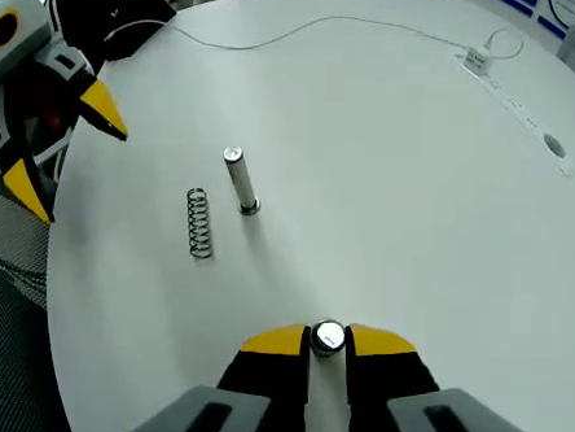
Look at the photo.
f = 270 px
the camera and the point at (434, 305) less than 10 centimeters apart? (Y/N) N
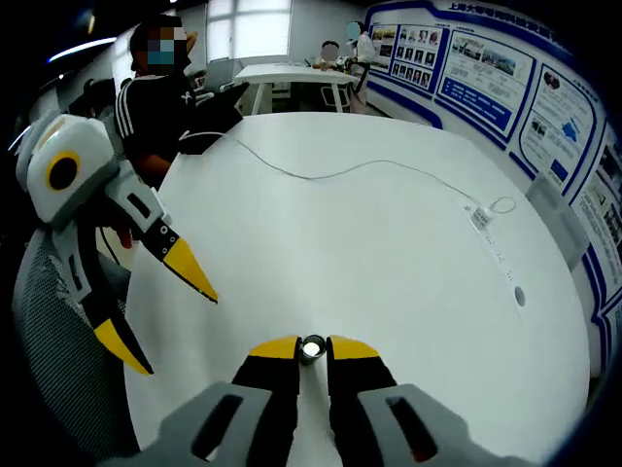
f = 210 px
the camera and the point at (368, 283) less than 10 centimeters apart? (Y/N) N
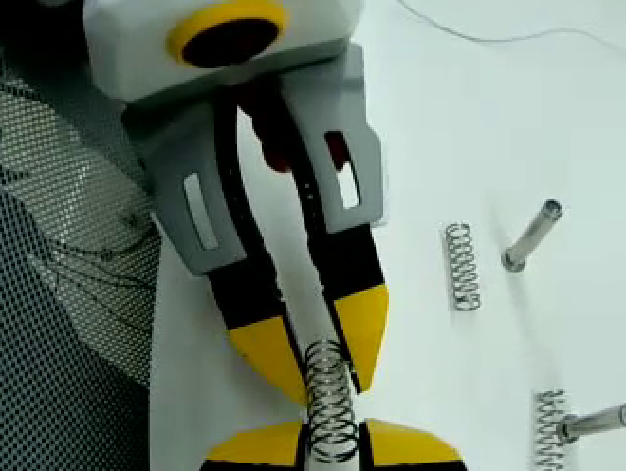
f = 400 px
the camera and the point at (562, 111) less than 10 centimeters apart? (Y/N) N
